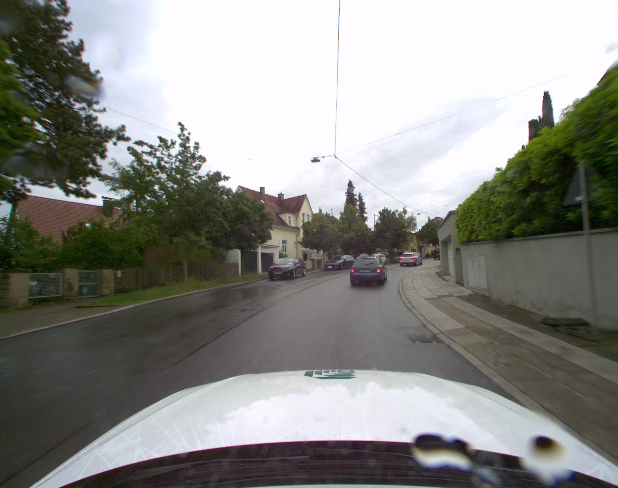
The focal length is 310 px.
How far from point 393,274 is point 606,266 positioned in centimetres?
1838

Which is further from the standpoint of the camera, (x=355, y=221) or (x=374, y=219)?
(x=374, y=219)

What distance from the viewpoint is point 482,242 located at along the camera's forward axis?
9406 mm

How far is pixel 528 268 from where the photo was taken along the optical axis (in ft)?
22.3

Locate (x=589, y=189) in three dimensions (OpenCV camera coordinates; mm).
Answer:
(4377, -843, 4622)

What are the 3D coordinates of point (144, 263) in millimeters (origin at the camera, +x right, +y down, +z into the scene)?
(-10342, 1255, 20222)

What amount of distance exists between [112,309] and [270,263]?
2158 centimetres

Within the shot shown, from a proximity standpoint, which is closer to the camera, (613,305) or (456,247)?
(613,305)

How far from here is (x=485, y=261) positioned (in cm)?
922

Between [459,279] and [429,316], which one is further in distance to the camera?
[459,279]

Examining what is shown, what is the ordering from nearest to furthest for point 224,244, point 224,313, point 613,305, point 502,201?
point 613,305, point 502,201, point 224,313, point 224,244

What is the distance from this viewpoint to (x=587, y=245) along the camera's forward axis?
4.78 metres

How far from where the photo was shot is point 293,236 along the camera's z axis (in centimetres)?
4037

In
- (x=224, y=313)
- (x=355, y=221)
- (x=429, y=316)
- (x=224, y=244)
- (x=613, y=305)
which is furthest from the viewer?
(x=355, y=221)

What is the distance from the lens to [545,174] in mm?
5618

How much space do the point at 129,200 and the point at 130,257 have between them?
17.6ft

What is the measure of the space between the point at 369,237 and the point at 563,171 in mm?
45482

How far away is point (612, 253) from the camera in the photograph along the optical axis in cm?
452

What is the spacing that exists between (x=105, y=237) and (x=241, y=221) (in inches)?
295

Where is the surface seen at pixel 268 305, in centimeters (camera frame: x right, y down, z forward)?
(-125, 191, 981)

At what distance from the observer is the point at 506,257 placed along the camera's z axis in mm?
7860

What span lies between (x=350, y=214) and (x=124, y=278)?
93.5 feet

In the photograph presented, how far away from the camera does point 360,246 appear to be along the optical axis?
41.6 metres
